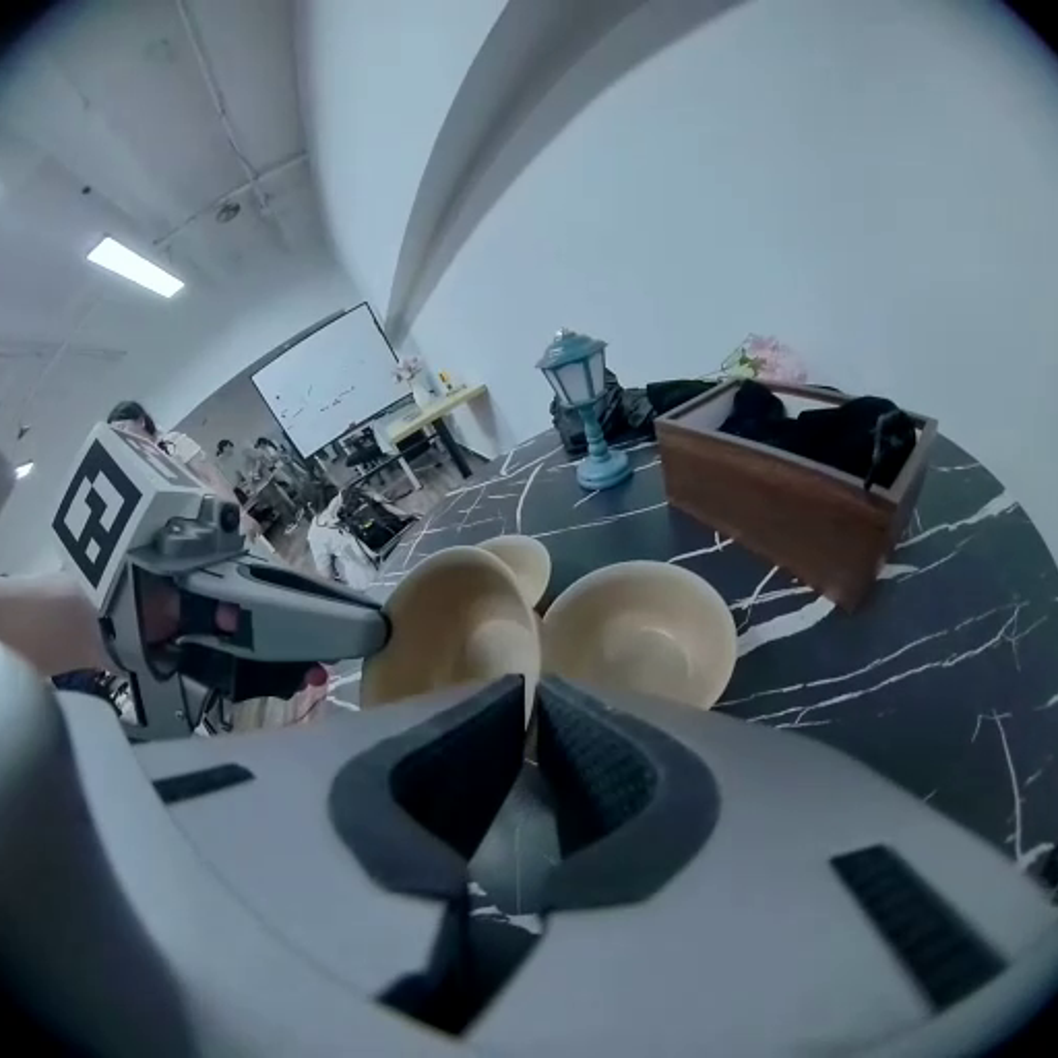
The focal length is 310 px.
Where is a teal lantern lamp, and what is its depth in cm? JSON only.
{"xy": [571, 362], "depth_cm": 30.0}
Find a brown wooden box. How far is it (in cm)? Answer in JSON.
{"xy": [806, 515], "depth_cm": 16.2}
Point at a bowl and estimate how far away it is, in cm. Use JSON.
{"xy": [637, 627], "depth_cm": 20.8}
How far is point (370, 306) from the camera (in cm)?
224.2
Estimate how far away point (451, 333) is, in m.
1.57
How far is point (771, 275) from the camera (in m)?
0.33
